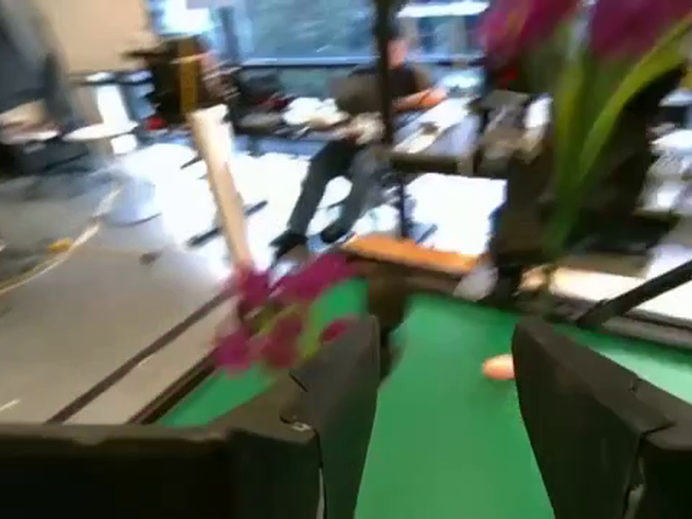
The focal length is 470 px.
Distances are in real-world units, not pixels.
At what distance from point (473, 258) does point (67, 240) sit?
3.44 m

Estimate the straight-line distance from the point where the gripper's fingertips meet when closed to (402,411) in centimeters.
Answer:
54.6

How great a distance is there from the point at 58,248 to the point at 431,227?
8.502 feet

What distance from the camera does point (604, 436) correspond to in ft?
0.21

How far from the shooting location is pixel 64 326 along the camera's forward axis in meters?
2.60

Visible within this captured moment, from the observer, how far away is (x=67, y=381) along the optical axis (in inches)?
86.75

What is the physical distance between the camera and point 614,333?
688 millimetres

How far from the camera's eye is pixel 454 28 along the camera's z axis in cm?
297.3

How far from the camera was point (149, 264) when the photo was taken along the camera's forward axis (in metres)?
3.12

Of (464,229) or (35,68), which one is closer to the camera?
(464,229)

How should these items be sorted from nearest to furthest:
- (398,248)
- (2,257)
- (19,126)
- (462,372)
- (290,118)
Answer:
(462,372) → (398,248) → (290,118) → (2,257) → (19,126)

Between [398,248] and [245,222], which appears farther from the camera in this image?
[245,222]

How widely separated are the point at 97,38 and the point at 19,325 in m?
2.75

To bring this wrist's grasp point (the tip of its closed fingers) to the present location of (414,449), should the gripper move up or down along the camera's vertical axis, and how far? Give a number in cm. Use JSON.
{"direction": "down", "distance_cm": 21.2}

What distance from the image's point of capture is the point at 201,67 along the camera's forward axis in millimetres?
2513

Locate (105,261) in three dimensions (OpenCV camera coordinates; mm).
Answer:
(-1553, 15, 3216)

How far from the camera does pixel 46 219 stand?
3.90 metres

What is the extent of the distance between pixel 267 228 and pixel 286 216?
19.6 cm

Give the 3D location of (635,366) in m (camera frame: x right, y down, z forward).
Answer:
(0.418, 0.156, 0.630)

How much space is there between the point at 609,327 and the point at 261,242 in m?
2.74

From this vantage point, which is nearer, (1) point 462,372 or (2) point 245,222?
(1) point 462,372

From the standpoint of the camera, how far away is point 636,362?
63.7cm

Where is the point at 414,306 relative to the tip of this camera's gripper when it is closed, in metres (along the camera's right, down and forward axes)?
(0.102, 0.064, 0.720)

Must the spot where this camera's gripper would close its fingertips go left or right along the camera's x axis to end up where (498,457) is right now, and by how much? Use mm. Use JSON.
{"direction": "right", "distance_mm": 160}

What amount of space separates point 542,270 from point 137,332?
2.24 metres

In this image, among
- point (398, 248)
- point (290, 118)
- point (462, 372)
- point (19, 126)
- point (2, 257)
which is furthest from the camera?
point (19, 126)

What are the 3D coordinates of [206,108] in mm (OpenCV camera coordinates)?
(-676, -741, 2385)
